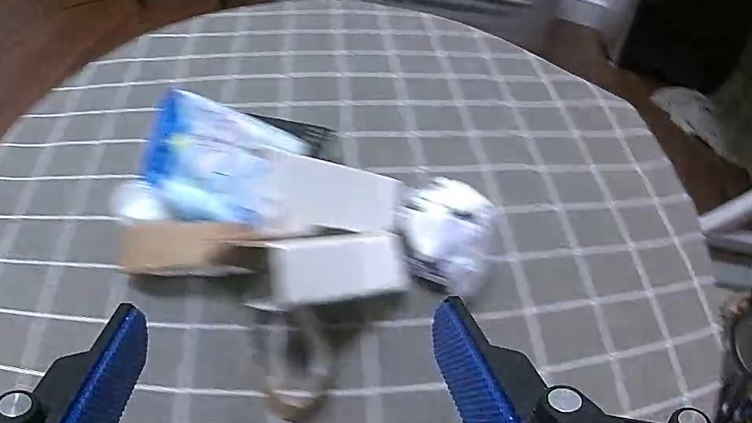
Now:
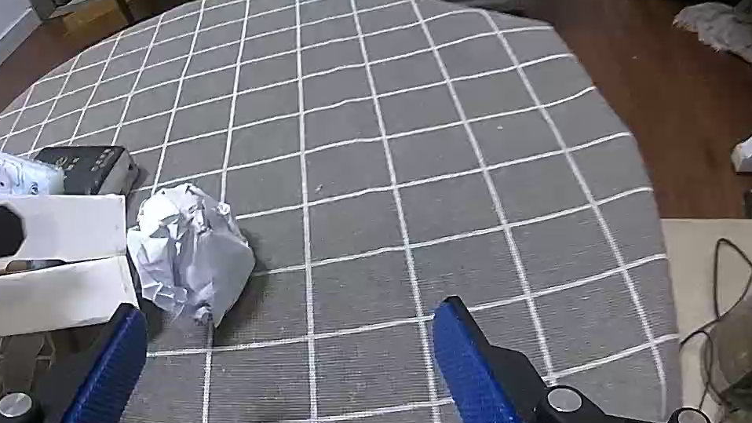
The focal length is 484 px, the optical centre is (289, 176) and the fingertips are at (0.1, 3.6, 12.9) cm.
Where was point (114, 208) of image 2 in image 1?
[384, 186]
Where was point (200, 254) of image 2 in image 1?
[483, 247]
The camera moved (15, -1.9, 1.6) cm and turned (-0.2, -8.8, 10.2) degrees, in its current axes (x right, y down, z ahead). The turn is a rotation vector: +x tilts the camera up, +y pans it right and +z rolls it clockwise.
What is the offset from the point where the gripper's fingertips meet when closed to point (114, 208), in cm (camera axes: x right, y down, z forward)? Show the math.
Same point in image 1: (384, 186)
Lens distortion: small
With the camera's turn undone = (384, 186) rotated by (0.2, 8.8, -10.2) degrees = (464, 160)
Shift in x = 464 - 114 = 350 px
Pixels from centre = 464 - 289 = 175 px
Depth = (focal length * move right - pixels from centre * move ahead) / shift = (484 * 15 - 175 * 1.6) / 350 = (7260 - 280) / 350 = 6980 / 350 = 19.9 cm
Right of the camera ~ -7.6 cm
Down from the camera ~ 1.4 cm
From the fingertips = (right, down, depth) - fingertips = (-7.6, 1.4, 19.9) - (0.1, 3.6, 12.9) = (-7.7, -2.2, 7.0) cm
Between the fingers? no
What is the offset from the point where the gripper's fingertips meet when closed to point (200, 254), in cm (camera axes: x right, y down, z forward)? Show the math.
Same point in image 1: (483, 247)
Lens distortion: small
With the camera's turn undone = (483, 247) rotated by (0.2, 8.8, -10.2) degrees = (586, 206)
Shift in x = 586 - 200 = 386 px
Pixels from centre = 586 - 289 = 297 px
Depth = (focal length * move right - pixels from centre * move ahead) / shift = (484 * 15 - 297 * 1.6) / 386 = (7260 - 475.2) / 386 = 6784.8 / 386 = 17.6 cm
Right of the camera = (x - centre x) * depth / focal length = (200 - 289) * 17.6 / 484 = -3.2 cm
Down from the camera = (y - centre y) * depth / focal length = (254 - 176) * 17.6 / 484 = 2.8 cm
From the fingertips = (right, down, depth) - fingertips = (-3.2, 2.8, 17.6) - (0.1, 3.6, 12.9) = (-3.3, -0.8, 4.7) cm
Between the fingers? no
